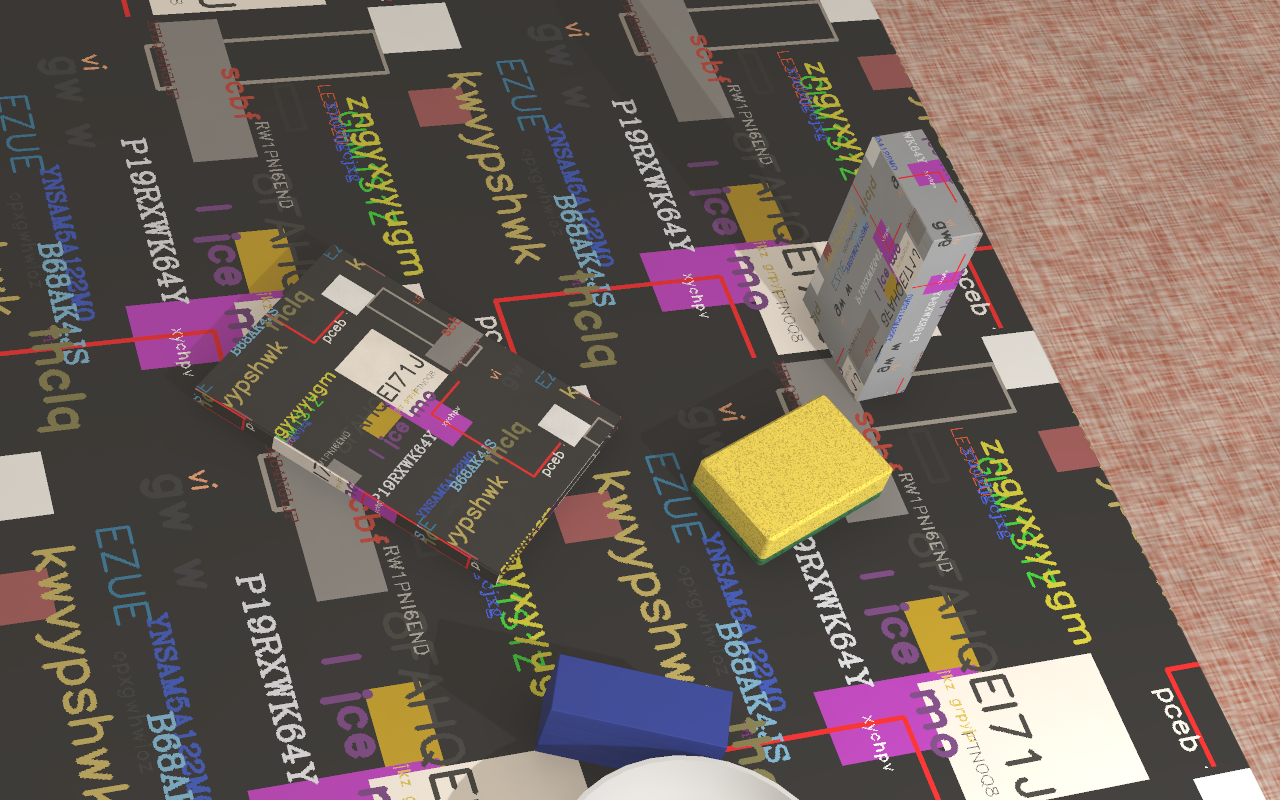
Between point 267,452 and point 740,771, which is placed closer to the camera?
point 740,771

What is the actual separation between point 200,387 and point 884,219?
446mm

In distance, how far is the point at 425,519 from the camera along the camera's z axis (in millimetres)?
1549

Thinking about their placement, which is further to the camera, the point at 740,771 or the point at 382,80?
the point at 382,80

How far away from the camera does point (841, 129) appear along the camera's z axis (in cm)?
185.6

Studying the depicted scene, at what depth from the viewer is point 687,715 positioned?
1462 mm

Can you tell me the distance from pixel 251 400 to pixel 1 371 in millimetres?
154

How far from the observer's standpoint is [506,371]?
1.633m

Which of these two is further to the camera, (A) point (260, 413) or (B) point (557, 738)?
(A) point (260, 413)

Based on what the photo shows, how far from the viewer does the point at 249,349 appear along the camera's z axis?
5.241ft

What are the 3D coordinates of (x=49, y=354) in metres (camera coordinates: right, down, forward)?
(-0.368, -0.028, 1.576)

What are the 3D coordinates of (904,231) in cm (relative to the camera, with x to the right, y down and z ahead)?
(16.7, -10.7, 160.1)

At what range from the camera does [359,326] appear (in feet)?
5.342

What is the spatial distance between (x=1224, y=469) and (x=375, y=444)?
1.282m

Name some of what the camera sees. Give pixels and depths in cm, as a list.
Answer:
- box (891, 264): 162.3 cm
- block (629, 715): 145.3 cm

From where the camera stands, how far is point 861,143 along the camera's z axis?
6.075 ft

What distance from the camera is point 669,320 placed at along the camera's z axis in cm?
170.7

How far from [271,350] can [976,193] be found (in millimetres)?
1326
